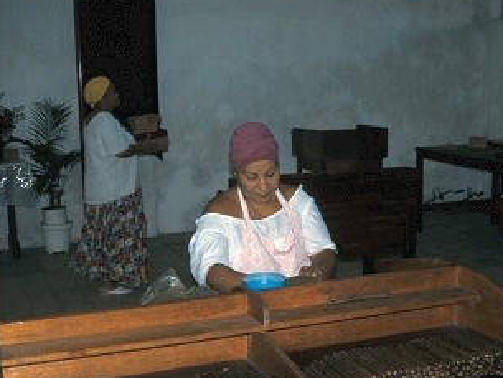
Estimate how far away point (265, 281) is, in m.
3.06
